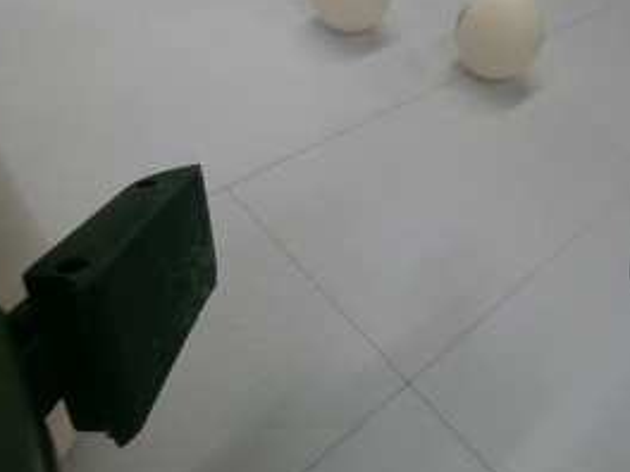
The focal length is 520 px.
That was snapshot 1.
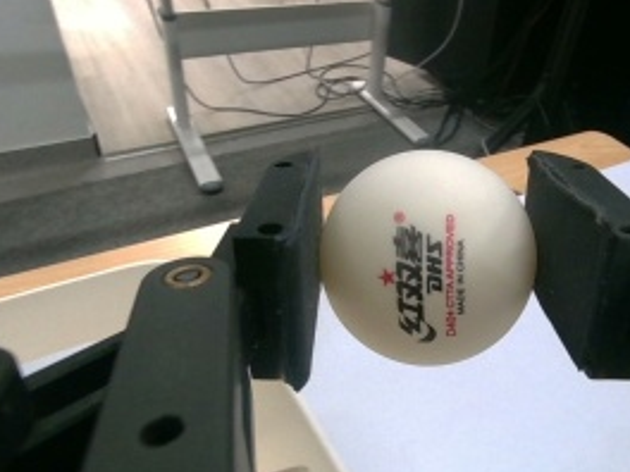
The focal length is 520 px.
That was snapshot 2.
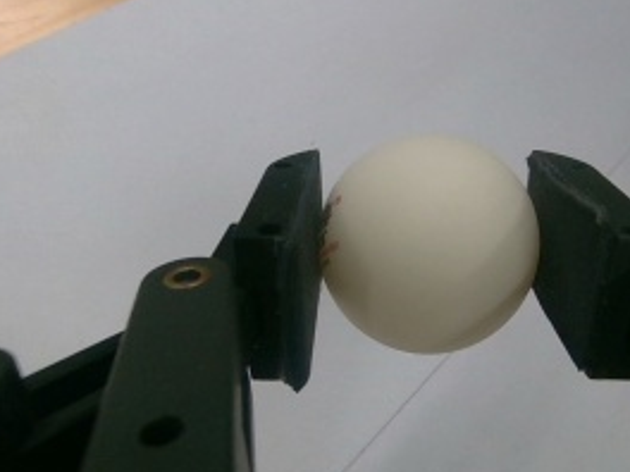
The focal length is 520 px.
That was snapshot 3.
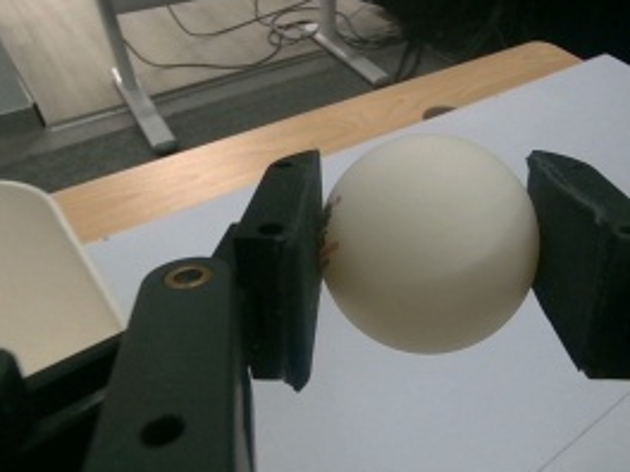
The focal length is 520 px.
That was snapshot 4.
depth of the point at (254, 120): 178.8 centimeters
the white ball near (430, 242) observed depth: 9.6 centimeters
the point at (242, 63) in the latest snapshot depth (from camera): 208.0 centimeters
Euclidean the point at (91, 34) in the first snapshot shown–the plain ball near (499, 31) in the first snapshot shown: 17.8 centimeters
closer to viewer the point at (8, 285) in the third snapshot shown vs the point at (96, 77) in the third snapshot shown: the point at (8, 285) in the third snapshot shown
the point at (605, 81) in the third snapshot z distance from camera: 29.7 centimeters
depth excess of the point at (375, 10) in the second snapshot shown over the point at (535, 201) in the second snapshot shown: 185.7 centimeters
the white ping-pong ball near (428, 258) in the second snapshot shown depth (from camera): 9.6 centimeters
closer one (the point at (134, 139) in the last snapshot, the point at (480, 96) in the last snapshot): the point at (480, 96) in the last snapshot
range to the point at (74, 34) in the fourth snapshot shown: 226.6 centimeters
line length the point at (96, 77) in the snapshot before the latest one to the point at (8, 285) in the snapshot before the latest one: 13.3 centimeters
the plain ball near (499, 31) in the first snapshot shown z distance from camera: 21.0 centimeters
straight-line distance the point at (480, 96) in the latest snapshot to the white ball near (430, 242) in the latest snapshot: 54.5 centimeters
